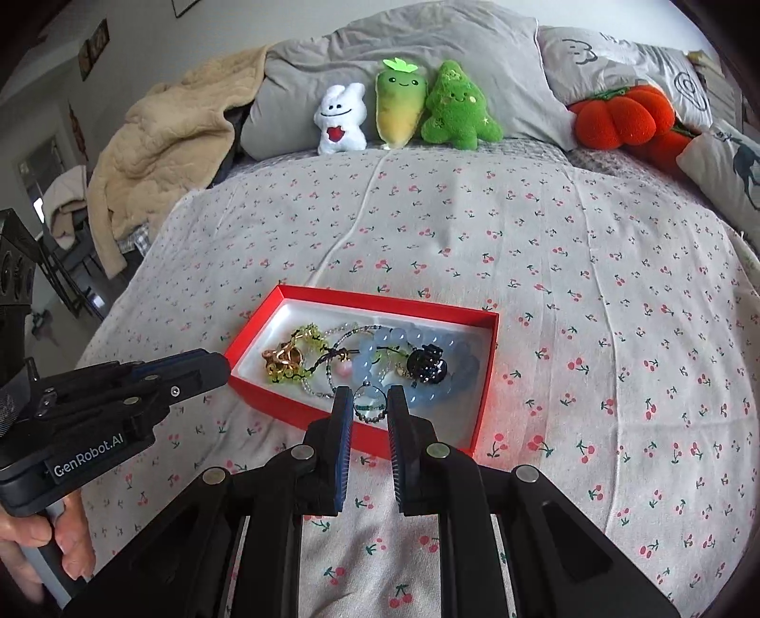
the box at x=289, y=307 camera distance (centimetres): 24.4
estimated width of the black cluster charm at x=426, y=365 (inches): 1.0
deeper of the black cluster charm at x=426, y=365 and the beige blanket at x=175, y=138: beige blanket
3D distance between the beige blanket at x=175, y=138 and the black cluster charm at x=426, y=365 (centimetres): 102.5
